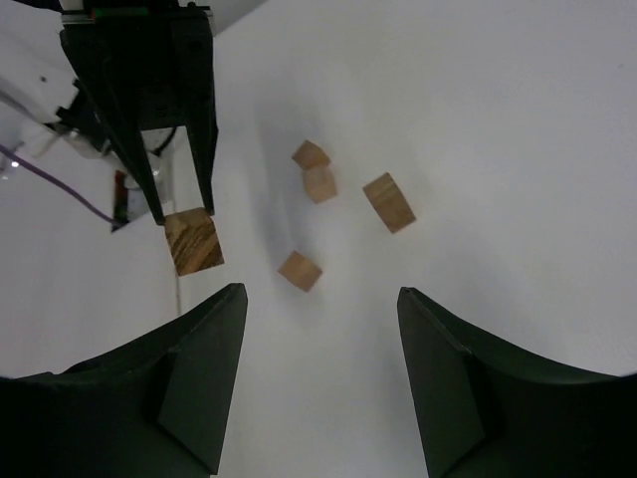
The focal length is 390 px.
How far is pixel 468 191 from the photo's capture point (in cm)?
39.6

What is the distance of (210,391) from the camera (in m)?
0.109

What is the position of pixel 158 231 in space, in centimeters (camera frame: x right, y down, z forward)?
(-24.7, -1.8, 57.7)

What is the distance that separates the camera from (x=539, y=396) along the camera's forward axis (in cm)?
5.4

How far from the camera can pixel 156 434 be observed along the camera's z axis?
7.5cm

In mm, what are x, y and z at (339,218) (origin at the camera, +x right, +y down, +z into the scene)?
(16, -29, 451)

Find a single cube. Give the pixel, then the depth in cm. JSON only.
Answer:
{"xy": [300, 271], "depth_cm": 41.1}

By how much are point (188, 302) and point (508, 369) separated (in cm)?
48.1

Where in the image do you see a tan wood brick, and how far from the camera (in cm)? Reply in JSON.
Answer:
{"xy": [194, 241], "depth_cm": 23.9}

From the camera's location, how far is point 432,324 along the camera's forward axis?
106 mm

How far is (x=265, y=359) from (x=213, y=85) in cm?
28.5

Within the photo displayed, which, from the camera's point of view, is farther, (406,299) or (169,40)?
(169,40)

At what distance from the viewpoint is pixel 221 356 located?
0.394 ft

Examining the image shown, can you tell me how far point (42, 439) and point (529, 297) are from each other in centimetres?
35.4

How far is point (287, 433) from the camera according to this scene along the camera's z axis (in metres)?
0.380

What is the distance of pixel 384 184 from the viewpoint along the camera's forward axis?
372mm

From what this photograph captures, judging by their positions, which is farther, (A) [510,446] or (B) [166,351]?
(B) [166,351]

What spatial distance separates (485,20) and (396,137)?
0.604ft

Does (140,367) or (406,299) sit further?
(406,299)

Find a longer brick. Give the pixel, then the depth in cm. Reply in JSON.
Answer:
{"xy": [389, 203], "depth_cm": 37.0}
